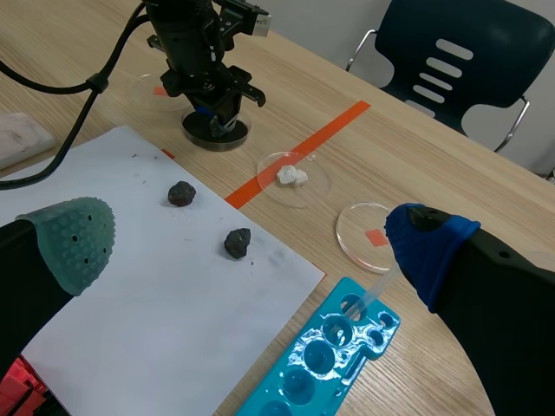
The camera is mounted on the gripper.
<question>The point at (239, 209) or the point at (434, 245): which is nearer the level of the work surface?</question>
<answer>The point at (239, 209).</answer>
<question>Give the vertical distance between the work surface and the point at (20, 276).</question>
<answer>0.209 m.</answer>
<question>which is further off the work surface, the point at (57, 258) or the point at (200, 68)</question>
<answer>The point at (57, 258).</answer>
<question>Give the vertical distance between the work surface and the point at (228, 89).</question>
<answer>0.086 m.</answer>
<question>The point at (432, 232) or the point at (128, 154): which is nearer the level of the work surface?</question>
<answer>The point at (128, 154).</answer>
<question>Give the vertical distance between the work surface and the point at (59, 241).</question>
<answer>0.207 m.</answer>
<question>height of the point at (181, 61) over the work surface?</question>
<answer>0.112 m.</answer>
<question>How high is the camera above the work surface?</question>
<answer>0.286 m.</answer>
